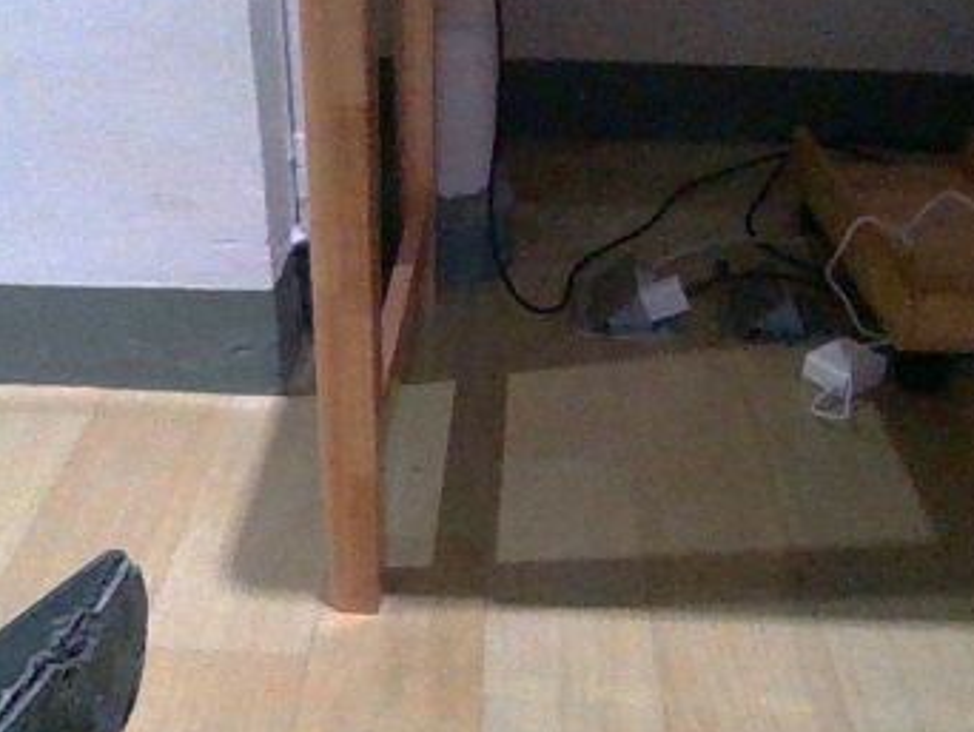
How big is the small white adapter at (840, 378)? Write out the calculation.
Real size ≈ 7.1 cm
Endpoints: (807, 378), (881, 378)
Size in pixels = 881 - 807 = 74 px
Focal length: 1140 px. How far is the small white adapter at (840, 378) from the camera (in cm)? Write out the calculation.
Distance = focal length * real size / size in pixels = 1140 * 7.1 / 74 = 109.4 cm
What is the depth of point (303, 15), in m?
0.60
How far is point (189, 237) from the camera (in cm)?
103.5
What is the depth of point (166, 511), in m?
0.91
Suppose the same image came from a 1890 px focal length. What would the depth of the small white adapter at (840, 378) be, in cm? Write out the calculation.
Distance = focal length * real size / size in pixels = 1890 * 7.1 / 74 = 181.3 cm
